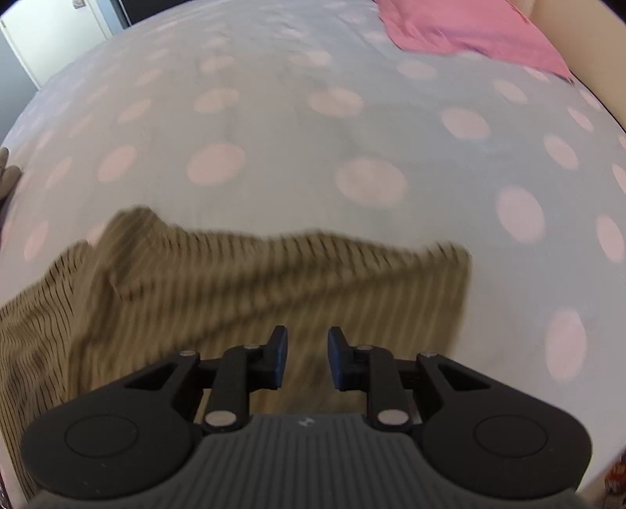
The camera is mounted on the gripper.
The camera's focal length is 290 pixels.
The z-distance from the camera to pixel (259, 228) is 276 millimetres.
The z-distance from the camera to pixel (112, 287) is 235 millimetres.
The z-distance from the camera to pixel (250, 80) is 393 millimetres.
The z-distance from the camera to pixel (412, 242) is 255 millimetres.
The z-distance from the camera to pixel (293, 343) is 218 millimetres.
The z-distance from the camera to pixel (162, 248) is 263 millimetres.
